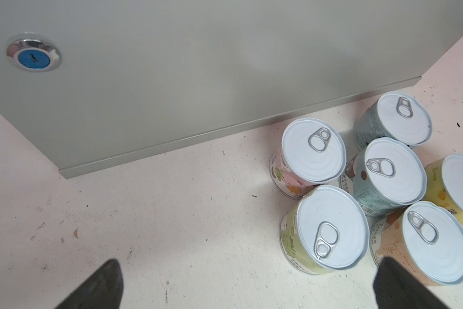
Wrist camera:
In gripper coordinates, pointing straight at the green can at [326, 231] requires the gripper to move down.
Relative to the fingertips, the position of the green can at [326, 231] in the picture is higher.
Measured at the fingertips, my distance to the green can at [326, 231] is 0.19 m.
